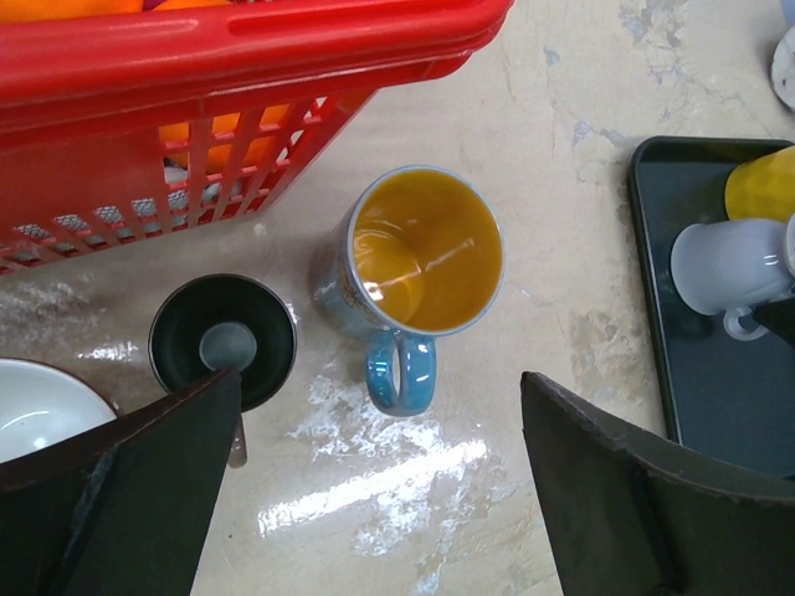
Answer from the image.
- How far am I from the black cup near 224,338, measured at the fingertips? Tell me briefly.
- The gap is 7.4 inches.
- Distance between end-effector fingertips and the white bowl near 37,410? Tell me briefly.
- Close to 8.9 inches.
- Can you confirm the jaws are lined up with the upright blue mug near 422,267 to within 2 inches? (yes/no)
- No
- Determine if the end effector, advanced 10 inches along its pointing direction, would still be short of the upright blue mug near 422,267. (yes/no)
- No
